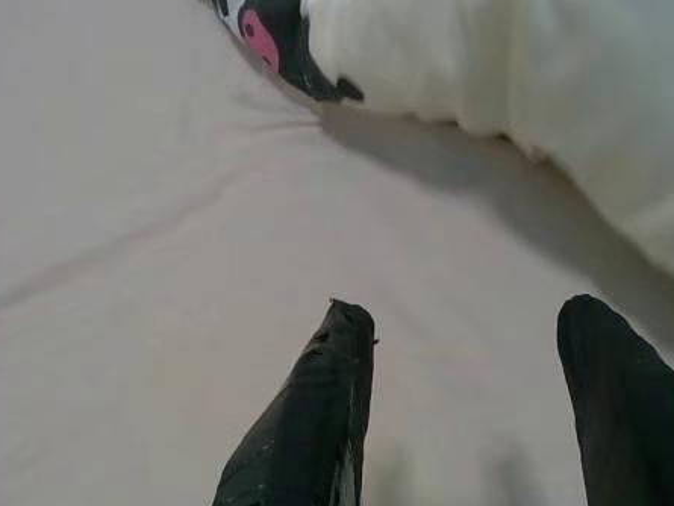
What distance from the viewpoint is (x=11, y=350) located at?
34.9cm

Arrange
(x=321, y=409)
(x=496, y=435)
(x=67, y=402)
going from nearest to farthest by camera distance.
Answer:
(x=321, y=409), (x=496, y=435), (x=67, y=402)

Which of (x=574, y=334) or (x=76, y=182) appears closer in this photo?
(x=574, y=334)

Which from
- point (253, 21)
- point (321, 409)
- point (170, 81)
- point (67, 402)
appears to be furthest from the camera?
point (170, 81)

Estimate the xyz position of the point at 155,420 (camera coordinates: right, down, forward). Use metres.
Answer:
(-0.083, 0.077, 0.295)

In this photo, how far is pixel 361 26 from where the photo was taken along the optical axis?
29.7 centimetres

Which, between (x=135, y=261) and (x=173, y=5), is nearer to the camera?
(x=135, y=261)

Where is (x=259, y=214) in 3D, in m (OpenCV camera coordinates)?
(-0.041, -0.021, 0.349)

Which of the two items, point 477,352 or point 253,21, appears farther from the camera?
point 253,21

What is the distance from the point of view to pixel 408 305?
28.6cm

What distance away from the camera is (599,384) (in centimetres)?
8.2

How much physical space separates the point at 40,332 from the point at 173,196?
10.3 cm

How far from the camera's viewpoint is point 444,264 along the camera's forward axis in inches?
11.49

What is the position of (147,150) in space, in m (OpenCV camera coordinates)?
(-0.119, -0.065, 0.410)

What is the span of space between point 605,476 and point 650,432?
0.041 feet

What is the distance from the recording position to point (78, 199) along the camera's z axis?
404 mm

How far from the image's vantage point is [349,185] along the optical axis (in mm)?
339

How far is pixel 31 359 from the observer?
0.341m

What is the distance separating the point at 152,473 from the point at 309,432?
0.768 ft

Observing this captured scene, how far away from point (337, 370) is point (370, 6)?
24.1cm

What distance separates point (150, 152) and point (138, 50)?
116 mm

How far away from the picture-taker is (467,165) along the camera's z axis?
1.047 feet

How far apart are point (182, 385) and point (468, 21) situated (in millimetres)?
205
